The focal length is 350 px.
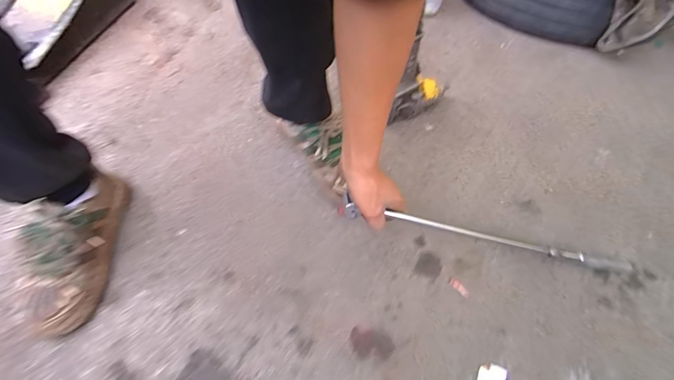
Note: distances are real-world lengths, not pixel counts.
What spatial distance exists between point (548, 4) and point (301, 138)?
2.832ft

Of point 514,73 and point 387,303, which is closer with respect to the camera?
point 387,303

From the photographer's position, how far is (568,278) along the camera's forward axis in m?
0.568

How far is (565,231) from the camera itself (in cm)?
63.5

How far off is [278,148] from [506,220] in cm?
45.7

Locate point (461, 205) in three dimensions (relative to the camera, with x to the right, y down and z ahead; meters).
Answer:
(0.233, 0.029, 0.655)

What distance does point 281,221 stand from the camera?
596mm

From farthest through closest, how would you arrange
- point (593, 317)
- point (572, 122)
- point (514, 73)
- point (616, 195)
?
point (514, 73) → point (572, 122) → point (616, 195) → point (593, 317)

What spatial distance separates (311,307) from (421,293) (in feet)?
0.555

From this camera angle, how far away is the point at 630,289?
1.836 feet

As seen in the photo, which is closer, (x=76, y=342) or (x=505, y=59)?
(x=76, y=342)

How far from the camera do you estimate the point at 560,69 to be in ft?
3.281

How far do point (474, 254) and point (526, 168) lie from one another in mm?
258

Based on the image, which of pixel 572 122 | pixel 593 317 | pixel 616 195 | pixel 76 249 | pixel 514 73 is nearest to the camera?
pixel 76 249

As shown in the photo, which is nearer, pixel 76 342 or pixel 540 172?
pixel 76 342

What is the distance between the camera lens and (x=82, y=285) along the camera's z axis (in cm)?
49.0

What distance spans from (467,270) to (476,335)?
0.336 feet

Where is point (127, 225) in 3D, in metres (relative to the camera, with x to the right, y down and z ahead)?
(-0.365, 0.061, 0.608)

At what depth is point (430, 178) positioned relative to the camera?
687 mm

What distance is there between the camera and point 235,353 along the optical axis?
47.8cm

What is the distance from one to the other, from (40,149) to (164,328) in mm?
277

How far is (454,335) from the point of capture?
499mm

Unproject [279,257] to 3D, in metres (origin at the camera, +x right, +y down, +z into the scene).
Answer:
(-0.093, 0.108, 0.564)
